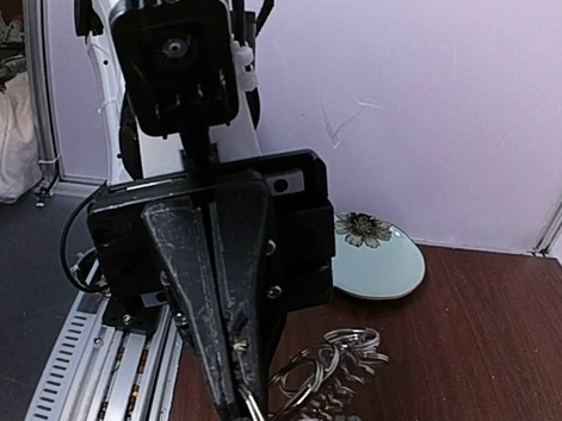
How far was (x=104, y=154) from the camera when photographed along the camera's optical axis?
0.67m

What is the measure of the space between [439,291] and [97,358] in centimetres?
49.7

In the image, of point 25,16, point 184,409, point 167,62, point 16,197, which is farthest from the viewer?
point 16,197

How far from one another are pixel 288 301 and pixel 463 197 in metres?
0.63

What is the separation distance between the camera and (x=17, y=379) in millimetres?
369

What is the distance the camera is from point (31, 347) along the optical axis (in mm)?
408

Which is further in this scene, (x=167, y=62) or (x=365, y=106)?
(x=365, y=106)

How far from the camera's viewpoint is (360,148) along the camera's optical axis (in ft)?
2.18

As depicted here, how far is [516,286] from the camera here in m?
0.62

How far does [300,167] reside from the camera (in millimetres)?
168

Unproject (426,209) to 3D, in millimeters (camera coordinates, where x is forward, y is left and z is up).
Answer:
(726, -272, 3)

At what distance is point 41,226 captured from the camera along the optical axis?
22.86 inches

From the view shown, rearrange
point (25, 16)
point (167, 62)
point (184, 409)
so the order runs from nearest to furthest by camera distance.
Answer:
point (167, 62)
point (184, 409)
point (25, 16)

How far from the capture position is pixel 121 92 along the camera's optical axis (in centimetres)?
39.9

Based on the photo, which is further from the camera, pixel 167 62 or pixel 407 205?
pixel 407 205

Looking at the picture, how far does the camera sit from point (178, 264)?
122 millimetres

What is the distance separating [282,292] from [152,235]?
0.07 m

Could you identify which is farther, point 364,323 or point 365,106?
point 365,106

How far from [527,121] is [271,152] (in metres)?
0.46

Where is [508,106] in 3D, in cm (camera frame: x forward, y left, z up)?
(60.7, -39.2, 18.1)

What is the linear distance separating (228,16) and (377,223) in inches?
24.12

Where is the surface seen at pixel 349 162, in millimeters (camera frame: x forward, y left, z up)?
(679, -115, 81)

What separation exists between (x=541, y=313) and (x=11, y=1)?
149.9cm
